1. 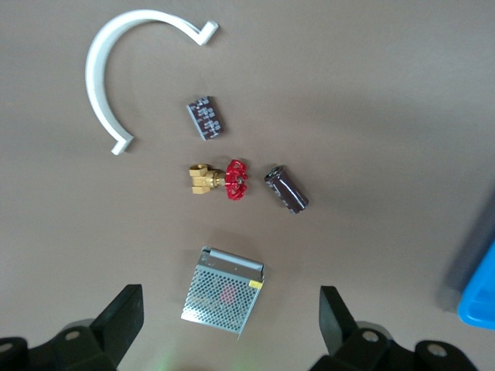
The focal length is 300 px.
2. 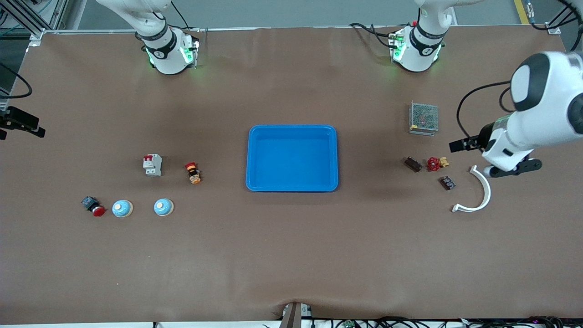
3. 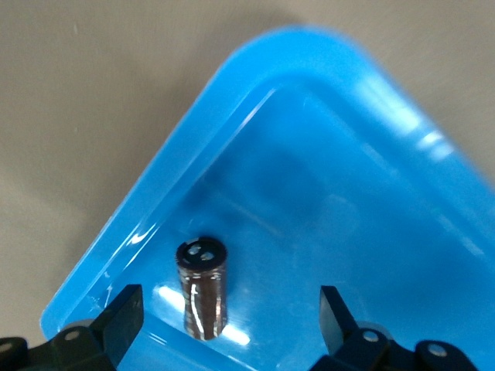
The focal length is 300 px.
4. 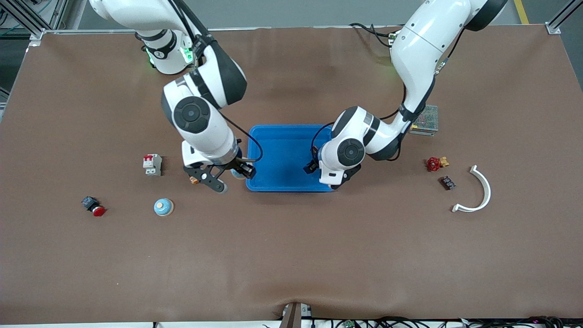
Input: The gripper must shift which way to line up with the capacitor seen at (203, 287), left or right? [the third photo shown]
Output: left
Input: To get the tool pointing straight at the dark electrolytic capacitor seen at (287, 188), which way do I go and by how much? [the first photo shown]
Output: right 57 mm; up 43 mm
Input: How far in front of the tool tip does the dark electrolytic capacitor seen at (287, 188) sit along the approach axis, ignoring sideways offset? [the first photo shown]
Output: 222 mm
